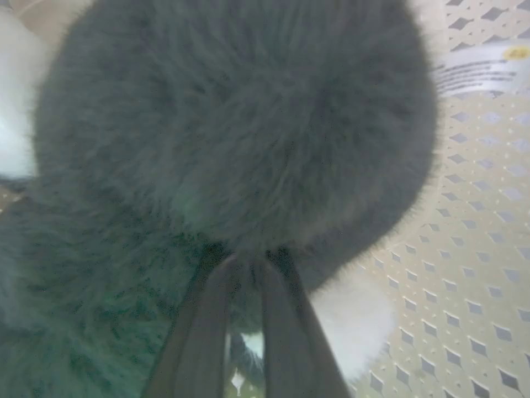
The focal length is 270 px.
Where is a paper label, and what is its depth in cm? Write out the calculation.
Pixel: (486, 69)
Opposite edges: (489, 42), (492, 91)
Size in pixels = √((492 − 489)² + (91 − 42)²) = 49 px
True size ≈ 2.5 cm
Depth = focal length × true size ÷ size in pixels = 270 × 2.5 ÷ 49 = 13.8 cm
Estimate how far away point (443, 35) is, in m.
0.148
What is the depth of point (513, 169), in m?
0.133
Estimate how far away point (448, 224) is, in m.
0.162
